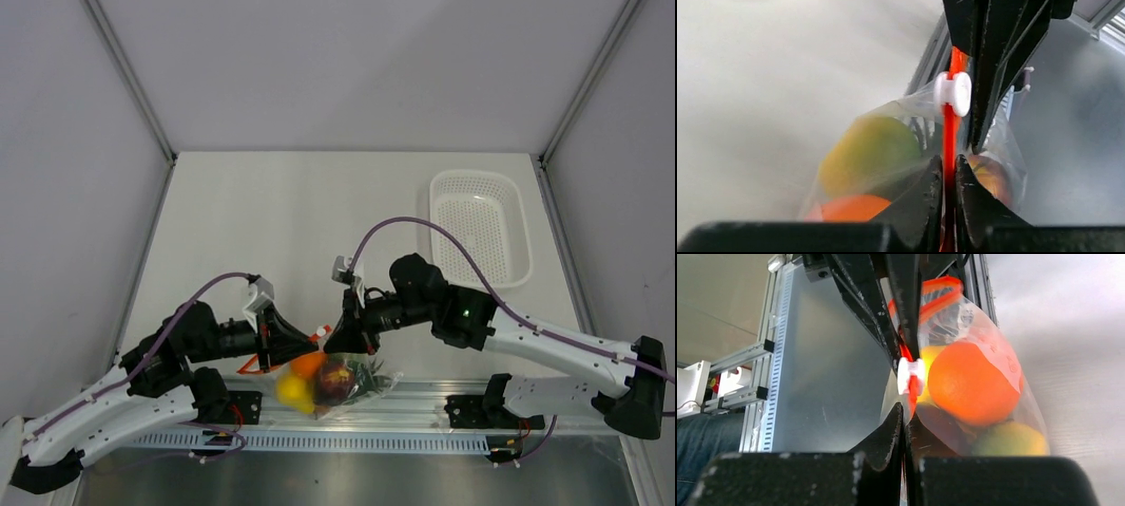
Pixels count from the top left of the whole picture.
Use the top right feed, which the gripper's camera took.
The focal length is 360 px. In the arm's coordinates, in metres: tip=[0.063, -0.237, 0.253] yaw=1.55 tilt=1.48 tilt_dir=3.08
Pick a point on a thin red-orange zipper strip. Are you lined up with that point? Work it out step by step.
Thin red-orange zipper strip: pixel (950, 128)
Where the gripper would land if lowered vertically: (947, 161)
Offset right in the image ≈ -0.006 m
Offset up in the image ≈ 0.006 m
Image right, in the arm's axes = (cos(yaw), sin(yaw)) = (cos(1.55), sin(1.55)) = (0.021, 1.000)
Image up, in the arm's axes = (-sin(yaw), cos(yaw)) = (-1.000, 0.021)
Move = offset right × image right + offset up × image up = -0.006 × (0.021, 1.000) + 0.006 × (-1.000, 0.021) = (-0.006, -0.006) m
Target = tip + move = (0.063, -0.237) + (-0.006, -0.006) = (0.057, -0.243) m
Length of the move = √((-0.006)² + (-0.006)²) = 0.008 m
Lined up (within 0.02 m)? 0.008 < 0.02, so yes
